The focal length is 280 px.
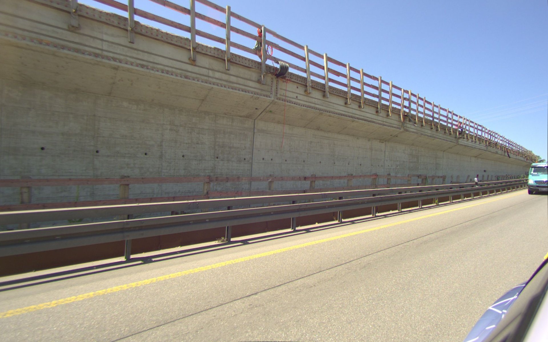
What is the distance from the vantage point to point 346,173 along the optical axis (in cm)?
1454

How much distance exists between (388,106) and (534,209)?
7.47m

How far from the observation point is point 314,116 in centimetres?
1191

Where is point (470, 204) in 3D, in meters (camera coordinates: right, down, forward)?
(9.51, 1.66, 13.46)

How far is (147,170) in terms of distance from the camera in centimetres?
823

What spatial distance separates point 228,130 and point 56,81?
489 centimetres

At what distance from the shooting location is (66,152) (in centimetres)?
696

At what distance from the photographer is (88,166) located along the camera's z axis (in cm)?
728

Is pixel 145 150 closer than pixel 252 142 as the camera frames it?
Yes

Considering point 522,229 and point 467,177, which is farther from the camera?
point 467,177

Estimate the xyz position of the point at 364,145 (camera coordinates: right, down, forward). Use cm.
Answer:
(515, -117, 1559)

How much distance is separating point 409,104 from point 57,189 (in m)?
17.1

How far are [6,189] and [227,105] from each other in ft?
19.6

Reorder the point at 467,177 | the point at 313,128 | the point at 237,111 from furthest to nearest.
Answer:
the point at 467,177
the point at 313,128
the point at 237,111

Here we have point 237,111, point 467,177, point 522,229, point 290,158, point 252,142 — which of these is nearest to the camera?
point 522,229

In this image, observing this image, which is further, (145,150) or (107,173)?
(145,150)

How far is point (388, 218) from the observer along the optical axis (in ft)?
30.2

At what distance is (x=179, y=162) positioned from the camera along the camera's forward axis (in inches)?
347

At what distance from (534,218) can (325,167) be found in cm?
744

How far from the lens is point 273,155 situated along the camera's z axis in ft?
37.1

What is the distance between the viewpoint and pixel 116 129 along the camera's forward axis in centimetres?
769

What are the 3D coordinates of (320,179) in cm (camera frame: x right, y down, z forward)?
(195, 42, 1088)

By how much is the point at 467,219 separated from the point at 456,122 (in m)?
16.3
